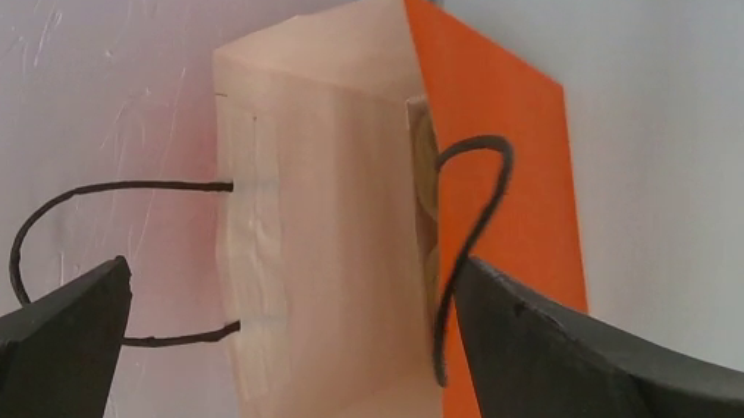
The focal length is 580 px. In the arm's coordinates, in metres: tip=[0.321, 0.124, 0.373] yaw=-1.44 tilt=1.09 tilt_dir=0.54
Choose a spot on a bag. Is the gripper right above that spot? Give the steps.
Bag: pixel (329, 94)
Spot straight below the gripper: (531, 244)
Gap right in the picture ≈ -0.104 m
Gap up in the picture ≈ 0.092 m
Picture right, in the arm's axes = (cos(yaw), sin(yaw)) = (cos(-1.44), sin(-1.44)) = (0.130, -0.991)
Picture up, in the arm's axes = (-sin(yaw), cos(yaw)) = (0.991, 0.130)
Move = gap right * picture right + gap up * picture up = -0.104 * (0.130, -0.991) + 0.092 * (0.991, 0.130) = (0.078, 0.115) m
New position = tip + move = (0.321, 0.124) + (0.078, 0.115) = (0.399, 0.239) m
Distance to move = sqrt(0.078^2 + 0.115^2) = 0.139 m
Lined up (within 0.02 m)? 0.139 >= 0.02, so no
